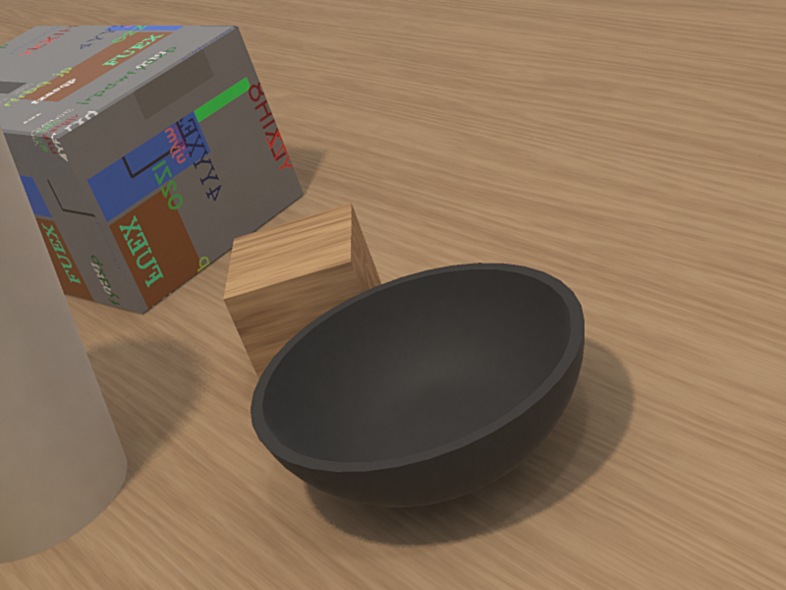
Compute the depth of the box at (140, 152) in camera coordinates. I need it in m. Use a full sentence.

The camera is separated from the box at (140, 152) by 0.433 metres.

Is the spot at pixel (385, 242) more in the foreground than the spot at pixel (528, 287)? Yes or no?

No

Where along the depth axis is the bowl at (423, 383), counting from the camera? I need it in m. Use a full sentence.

In camera coordinates, the bowl at (423, 383) has a depth of 0.344 metres.

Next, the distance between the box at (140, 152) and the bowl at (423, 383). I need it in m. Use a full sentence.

The distance from the box at (140, 152) to the bowl at (423, 383) is 0.142 metres.

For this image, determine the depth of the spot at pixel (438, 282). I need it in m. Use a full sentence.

From the viewpoint of this photo, the spot at pixel (438, 282) is 0.346 metres away.

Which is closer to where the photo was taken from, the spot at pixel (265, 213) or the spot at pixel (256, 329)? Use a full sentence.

Looking at the spot at pixel (265, 213) and the spot at pixel (256, 329), the camera sits closer to the spot at pixel (256, 329).

